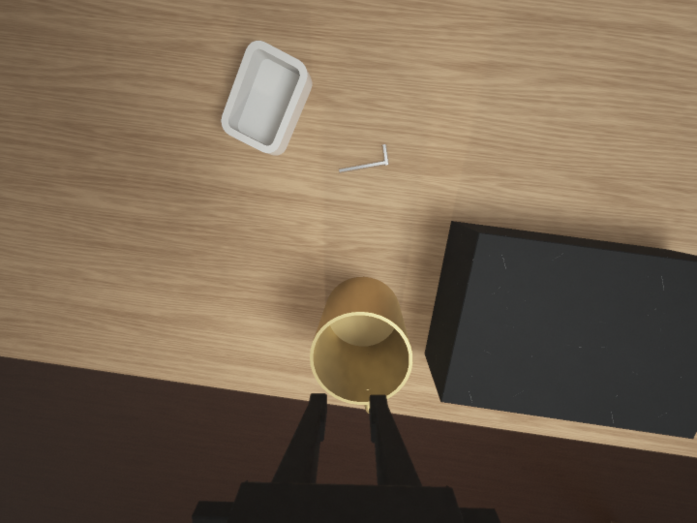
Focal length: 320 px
How deep is pixel (603, 19) relative to the fingertips, in the gripper's pointing direction, in cm? Digits only.
Answer: 21.8
In this picture, how far from the camera is the hex key, in cm? Digits only.
Answer: 34.8
In the image from the wrist camera, what shift lines the gripper up on the hex key, in cm? Digits only. Positive means right and down.
Answer: [2.0, -12.7]
In the tool frame, what's the up-or-down component of the offset to the tray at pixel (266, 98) from the tool axis, in cm? Digits only. Use signs: + is down.
Answer: -19.6
Is the target, the tray, left or right of where the fingers are?
Answer: left
How far must the end effector travel sideways and vertically to aim directly at pixel (603, 19), in cm? Digits only. Count right and down as positive.
Answer: [24.4, -26.2]
Is the mug within 5 cm of the gripper's line of approach?
Answer: no
